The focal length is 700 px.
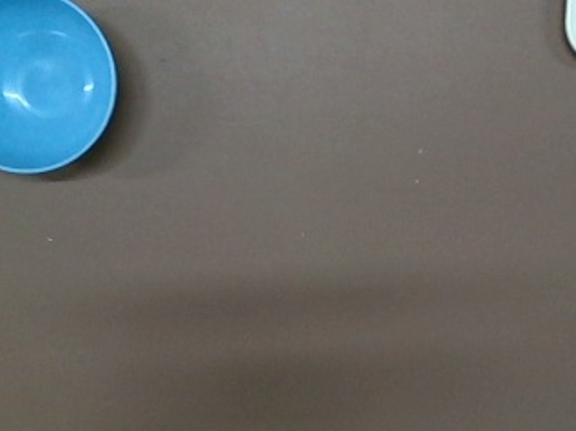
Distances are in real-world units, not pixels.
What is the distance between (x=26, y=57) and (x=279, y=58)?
0.197m

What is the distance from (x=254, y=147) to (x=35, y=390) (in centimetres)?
27.4

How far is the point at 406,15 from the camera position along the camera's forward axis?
21.72 inches

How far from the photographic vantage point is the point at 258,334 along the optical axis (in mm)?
587

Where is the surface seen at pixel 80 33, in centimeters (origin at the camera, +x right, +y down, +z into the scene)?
(-15.7, -13.9, 53.7)

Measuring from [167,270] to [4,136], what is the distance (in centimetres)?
16.3

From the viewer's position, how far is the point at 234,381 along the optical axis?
592mm

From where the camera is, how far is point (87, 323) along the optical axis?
1.937ft

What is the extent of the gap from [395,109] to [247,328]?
0.712 feet

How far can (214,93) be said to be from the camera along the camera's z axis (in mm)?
564

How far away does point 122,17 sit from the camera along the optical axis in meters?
0.559

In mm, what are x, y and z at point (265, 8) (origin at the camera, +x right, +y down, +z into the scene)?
(-18, -165, 555)

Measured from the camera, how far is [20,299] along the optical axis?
0.590 m

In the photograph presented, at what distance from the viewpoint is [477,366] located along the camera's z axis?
1.912ft

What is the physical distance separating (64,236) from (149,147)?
101 mm

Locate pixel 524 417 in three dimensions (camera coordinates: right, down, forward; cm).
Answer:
(19.9, 17.0, 58.5)

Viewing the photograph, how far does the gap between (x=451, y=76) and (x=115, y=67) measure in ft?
0.889

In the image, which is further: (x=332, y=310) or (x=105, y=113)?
(x=332, y=310)

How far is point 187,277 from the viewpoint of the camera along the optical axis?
0.583 m
